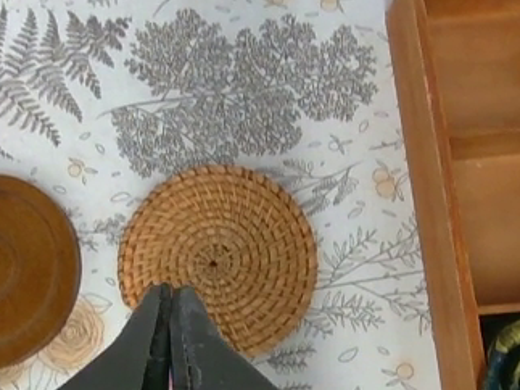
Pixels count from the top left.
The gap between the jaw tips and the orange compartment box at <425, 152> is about 21.6 centimetres.
